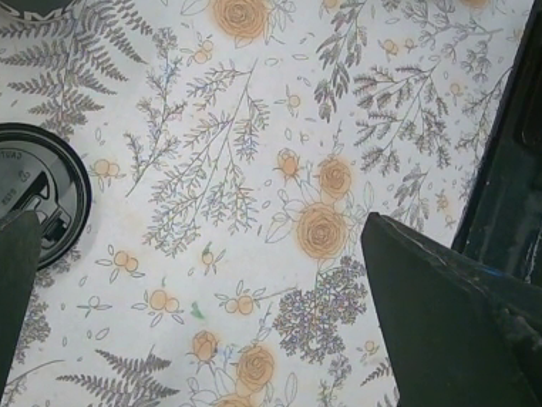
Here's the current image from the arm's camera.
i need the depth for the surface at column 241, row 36 about 40 cm
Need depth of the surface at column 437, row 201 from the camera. about 46 cm
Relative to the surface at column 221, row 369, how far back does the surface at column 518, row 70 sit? about 13 cm
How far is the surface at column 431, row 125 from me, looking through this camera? about 46 cm
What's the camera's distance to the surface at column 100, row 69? about 36 cm
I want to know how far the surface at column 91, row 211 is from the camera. about 35 cm
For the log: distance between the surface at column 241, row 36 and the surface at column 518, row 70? about 26 cm
